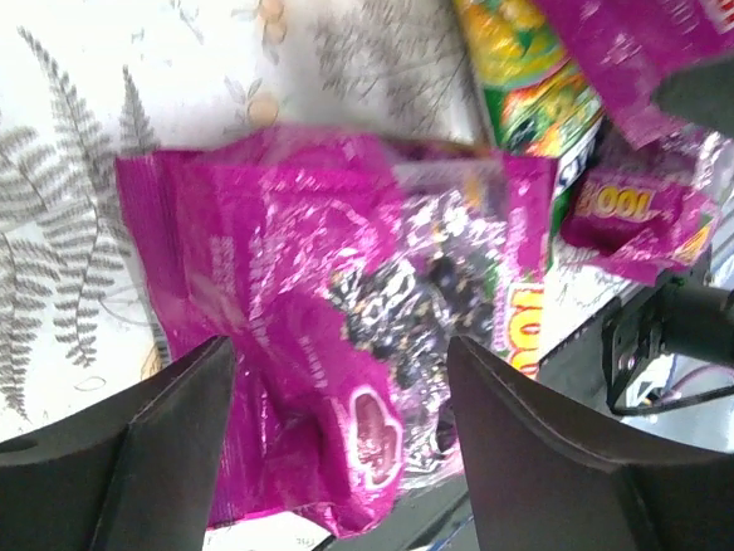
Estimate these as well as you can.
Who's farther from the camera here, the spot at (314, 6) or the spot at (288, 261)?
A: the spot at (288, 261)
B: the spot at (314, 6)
B
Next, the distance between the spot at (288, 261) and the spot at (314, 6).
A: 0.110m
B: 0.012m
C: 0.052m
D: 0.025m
A
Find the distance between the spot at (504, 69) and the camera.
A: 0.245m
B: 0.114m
A
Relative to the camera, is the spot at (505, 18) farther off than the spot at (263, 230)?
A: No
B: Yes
B
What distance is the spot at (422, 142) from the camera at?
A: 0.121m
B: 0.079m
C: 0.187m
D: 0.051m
C
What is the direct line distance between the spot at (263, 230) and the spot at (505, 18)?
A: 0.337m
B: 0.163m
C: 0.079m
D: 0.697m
B
